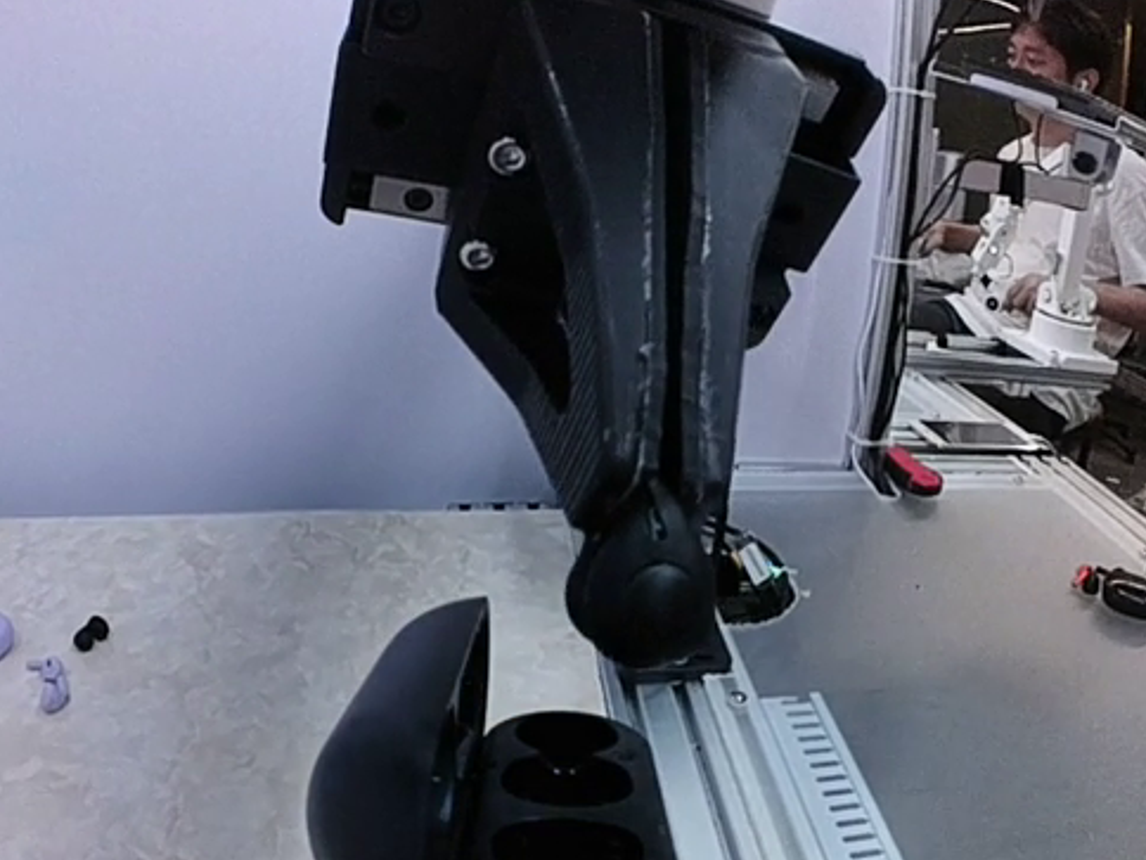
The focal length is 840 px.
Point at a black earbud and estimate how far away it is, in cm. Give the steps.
Position in the image: (642, 605)
Edges: (599, 534), (700, 645)
Span in pixels = sqrt((700 - 599)^2 + (645 - 534)^2) = 150 px
True span ≈ 1.8 cm
Distance from the camera = focal length * true span / span in pixels = 840 * 1.8 / 150 = 10.1 cm
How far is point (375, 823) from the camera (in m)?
0.068
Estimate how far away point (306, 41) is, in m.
0.570
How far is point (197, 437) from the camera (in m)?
0.716
